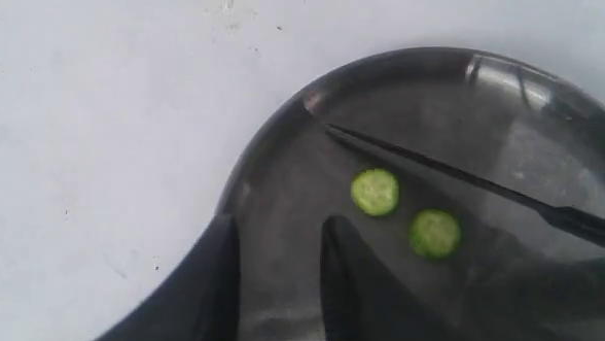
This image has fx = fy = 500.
From the camera's view, which way should the thin black knife at (582, 225) not be slid if it is meant to get closer to the round slice at (375, 186) sideways: left or right? right
To approach the thin black knife at (582, 225) from its side facing toward the gripper, should you come in from the left or right, in the camera's view? left
